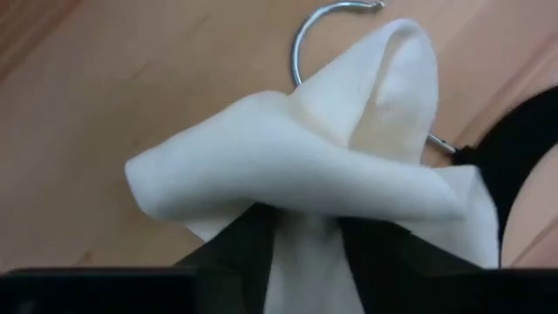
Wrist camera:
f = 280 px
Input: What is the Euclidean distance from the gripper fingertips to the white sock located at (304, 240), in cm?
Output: About 1.2 centimetres.
